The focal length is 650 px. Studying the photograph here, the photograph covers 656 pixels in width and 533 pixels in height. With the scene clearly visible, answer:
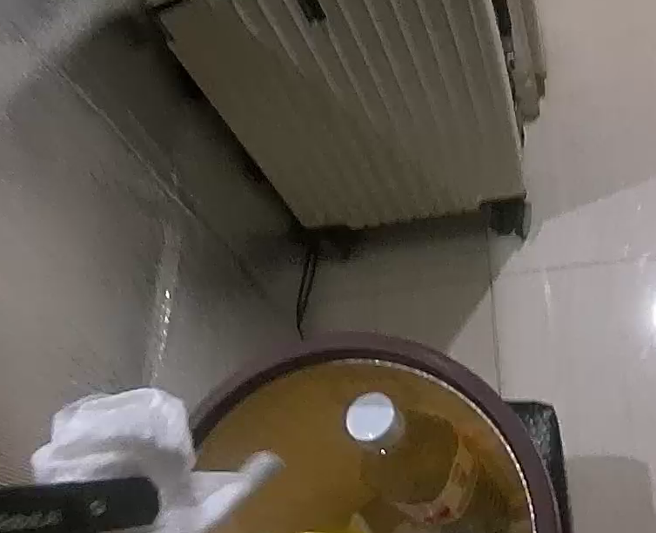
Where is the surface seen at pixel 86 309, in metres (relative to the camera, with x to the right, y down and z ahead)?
(-0.204, 0.030, 0.521)

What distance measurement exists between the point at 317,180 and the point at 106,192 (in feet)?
1.219

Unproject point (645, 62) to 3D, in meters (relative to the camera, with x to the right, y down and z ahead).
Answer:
(0.551, -0.388, 1.021)

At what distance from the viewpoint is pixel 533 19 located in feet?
3.052

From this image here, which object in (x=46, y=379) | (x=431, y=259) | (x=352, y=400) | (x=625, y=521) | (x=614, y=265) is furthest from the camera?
(x=431, y=259)

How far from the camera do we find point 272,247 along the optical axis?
92.2cm

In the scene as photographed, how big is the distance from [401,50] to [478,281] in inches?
15.29

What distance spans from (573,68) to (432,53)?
52.4 cm

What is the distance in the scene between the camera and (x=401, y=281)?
0.976m

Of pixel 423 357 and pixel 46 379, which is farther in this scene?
pixel 46 379

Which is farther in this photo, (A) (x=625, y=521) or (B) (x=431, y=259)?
(B) (x=431, y=259)

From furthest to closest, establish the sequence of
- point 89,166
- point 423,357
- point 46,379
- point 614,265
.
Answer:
point 614,265, point 89,166, point 46,379, point 423,357

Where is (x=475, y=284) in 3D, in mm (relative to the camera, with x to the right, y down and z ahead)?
(213, 23, 927)

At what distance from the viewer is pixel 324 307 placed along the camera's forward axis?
1003 mm

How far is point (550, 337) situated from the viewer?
0.846m

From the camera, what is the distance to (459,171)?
33.61 inches

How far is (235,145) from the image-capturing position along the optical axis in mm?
856

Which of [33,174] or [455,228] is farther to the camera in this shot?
[455,228]

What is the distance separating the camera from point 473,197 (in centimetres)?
90.0

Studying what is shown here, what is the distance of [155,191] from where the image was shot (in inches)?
25.67

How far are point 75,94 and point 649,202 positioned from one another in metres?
0.785

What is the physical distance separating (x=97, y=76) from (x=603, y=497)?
0.743 m

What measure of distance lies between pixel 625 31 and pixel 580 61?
124mm
